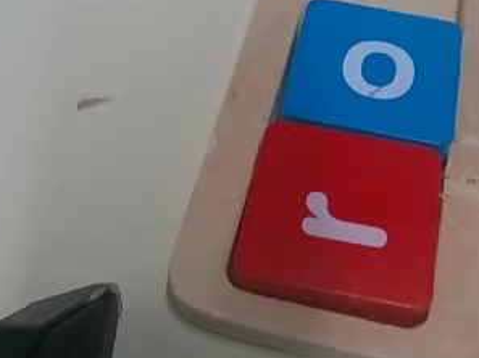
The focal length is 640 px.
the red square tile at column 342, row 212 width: 3.2 centimetres.
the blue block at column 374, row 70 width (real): 3.2 centimetres.
